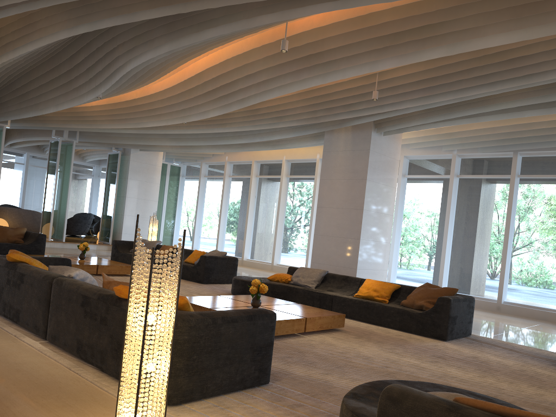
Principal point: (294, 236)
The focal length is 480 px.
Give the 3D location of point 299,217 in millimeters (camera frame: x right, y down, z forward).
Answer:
(162, -574, 14676)

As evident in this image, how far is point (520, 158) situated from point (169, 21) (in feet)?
26.1

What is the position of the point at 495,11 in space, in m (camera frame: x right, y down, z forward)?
(2.14, -2.40, 5.14)

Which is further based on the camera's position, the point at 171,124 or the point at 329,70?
the point at 171,124

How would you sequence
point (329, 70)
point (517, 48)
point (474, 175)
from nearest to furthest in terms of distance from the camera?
1. point (517, 48)
2. point (329, 70)
3. point (474, 175)

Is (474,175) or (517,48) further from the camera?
(474,175)

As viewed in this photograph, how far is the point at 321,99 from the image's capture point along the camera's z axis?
913cm

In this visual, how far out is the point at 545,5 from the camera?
481 cm

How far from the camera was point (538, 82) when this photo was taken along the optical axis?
20.9 feet

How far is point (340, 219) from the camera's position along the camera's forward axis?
10.4 metres

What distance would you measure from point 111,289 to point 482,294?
9.08m

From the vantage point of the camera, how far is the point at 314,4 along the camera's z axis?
5.00 metres

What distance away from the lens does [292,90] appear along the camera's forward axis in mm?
7845

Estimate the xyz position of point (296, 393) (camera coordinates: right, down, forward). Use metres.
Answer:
(0.02, 1.17, 3.57)

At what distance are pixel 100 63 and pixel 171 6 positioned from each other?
3594mm

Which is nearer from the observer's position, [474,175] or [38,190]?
[474,175]

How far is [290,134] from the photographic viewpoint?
11.5m

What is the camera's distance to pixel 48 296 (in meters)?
4.25

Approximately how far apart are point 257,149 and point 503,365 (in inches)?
388

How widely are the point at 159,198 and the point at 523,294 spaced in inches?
502

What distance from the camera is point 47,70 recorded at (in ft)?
31.5

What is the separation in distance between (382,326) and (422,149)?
6.36 meters

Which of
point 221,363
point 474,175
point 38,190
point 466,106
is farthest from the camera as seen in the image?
point 38,190
